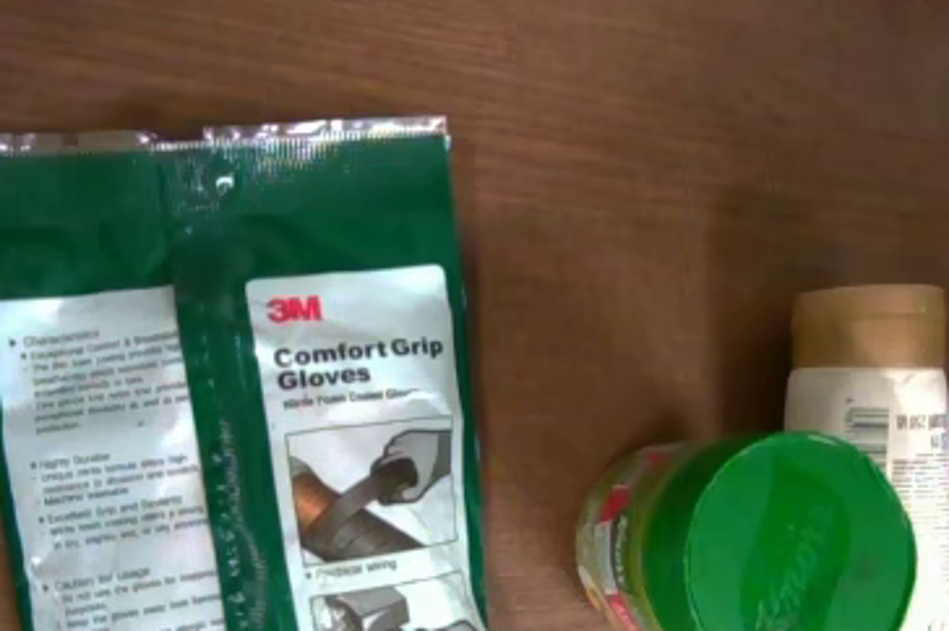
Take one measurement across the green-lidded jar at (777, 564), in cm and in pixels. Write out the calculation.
True size ≈ 9.4 cm
Edges: (580, 564), (913, 564)
Size in pixels = 913 - 580 = 333 px
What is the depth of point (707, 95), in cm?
30.7
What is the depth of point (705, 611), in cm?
20.1
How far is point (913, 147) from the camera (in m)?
0.328
